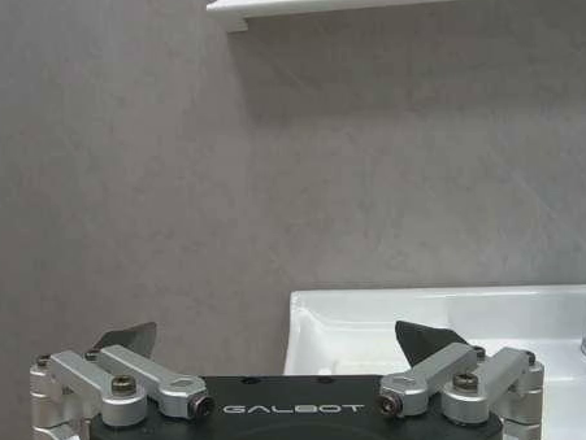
**How far does the surface at (x=542, y=42) lie from the point of view of this shot in m?**
The distance from the camera to the surface at (x=542, y=42) comes out to 0.666 m.

**what depth is the surface at (x=239, y=194) at
Answer in m.**
The estimated depth of the surface at (x=239, y=194) from the camera is 0.722 m.

**At what distance from the camera does the surface at (x=330, y=270) appear in m?**
The distance between the lens and the surface at (x=330, y=270) is 0.741 m.

**How far away from the viewer does the surface at (x=163, y=205) sit in m?**
Looking through the camera, the surface at (x=163, y=205) is about 0.731 m away.

